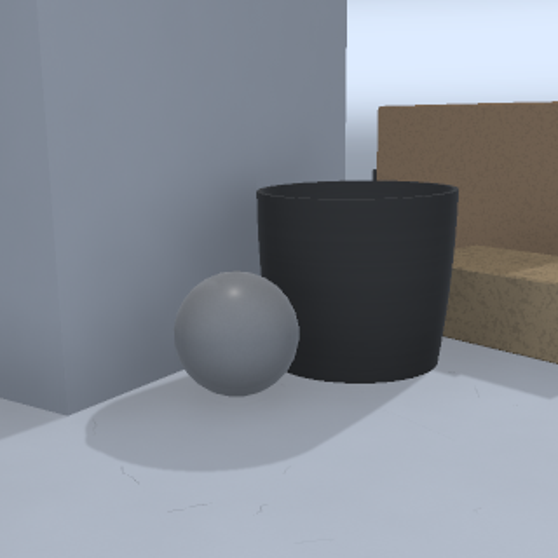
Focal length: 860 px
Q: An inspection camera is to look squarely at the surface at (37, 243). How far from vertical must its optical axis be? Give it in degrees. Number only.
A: 90
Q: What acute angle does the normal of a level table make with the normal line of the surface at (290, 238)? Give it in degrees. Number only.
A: 88
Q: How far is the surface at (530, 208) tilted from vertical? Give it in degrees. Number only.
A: 0
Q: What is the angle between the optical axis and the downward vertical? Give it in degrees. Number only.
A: 79
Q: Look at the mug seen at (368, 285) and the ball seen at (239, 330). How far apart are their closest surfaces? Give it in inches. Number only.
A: 0.2
